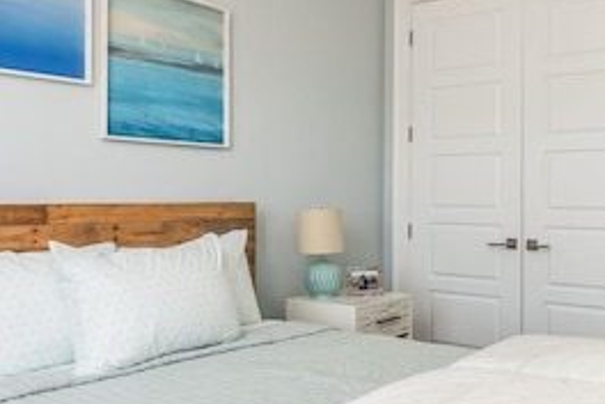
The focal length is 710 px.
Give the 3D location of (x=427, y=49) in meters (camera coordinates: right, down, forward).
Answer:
(0.77, -0.93, 4.24)

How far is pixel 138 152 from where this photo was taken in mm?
3027

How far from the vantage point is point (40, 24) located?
2.65 meters

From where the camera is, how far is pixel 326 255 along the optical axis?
395 cm

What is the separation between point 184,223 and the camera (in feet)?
10.1

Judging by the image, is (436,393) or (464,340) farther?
(464,340)

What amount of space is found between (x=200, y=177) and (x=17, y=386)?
1.47 metres

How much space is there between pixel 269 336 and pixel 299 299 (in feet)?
3.02

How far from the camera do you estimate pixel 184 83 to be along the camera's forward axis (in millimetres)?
3200

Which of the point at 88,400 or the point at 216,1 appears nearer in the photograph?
the point at 88,400

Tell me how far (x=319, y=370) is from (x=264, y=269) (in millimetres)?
1505

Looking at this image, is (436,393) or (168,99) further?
(168,99)

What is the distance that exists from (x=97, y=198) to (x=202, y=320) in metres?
0.77

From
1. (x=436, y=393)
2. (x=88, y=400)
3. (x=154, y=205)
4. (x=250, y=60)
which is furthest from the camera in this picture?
(x=250, y=60)

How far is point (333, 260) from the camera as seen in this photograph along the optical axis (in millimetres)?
3979

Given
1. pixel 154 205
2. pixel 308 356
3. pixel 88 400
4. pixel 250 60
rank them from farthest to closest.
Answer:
pixel 250 60 > pixel 154 205 > pixel 308 356 > pixel 88 400

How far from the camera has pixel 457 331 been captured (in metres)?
4.13

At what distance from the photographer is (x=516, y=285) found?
387cm

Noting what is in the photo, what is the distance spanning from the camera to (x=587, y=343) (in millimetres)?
2056

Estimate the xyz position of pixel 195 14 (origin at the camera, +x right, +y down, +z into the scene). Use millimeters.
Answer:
(-468, -843, 3238)

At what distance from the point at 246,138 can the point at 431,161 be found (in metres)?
1.27

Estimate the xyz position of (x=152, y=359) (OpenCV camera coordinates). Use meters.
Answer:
(-0.46, 0.49, 2.27)

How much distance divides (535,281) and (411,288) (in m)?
0.79
